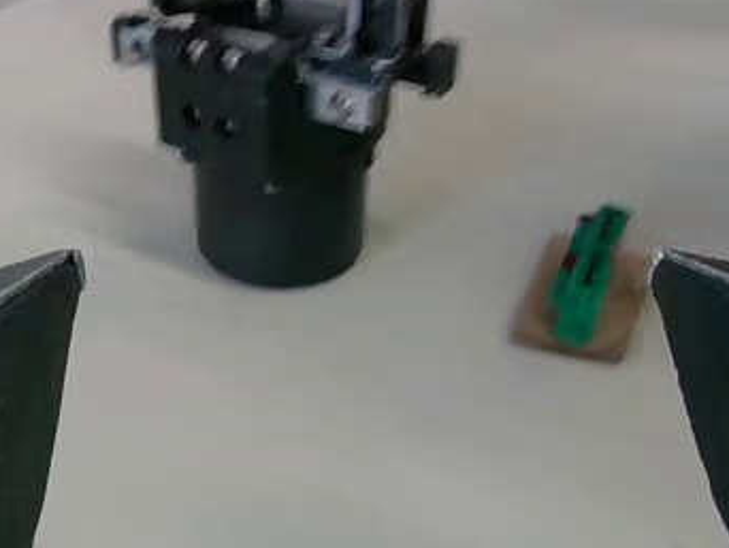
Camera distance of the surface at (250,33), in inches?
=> 7.7 in
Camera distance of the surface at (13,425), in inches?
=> 3.0 in
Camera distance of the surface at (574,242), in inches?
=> 8.9 in
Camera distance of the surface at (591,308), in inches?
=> 8.4 in
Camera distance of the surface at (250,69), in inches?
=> 7.0 in
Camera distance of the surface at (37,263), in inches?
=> 3.5 in
